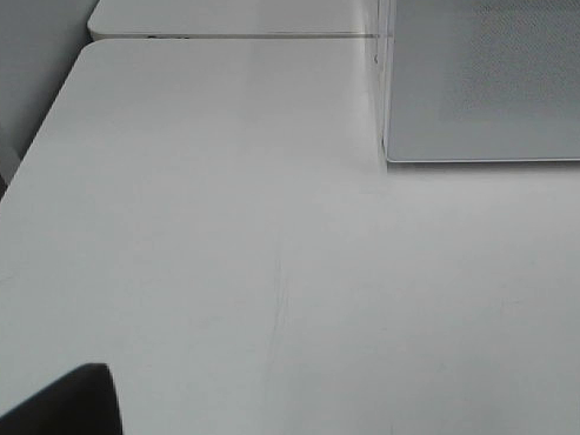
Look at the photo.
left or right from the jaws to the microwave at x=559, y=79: right
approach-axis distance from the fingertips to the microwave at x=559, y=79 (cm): 40
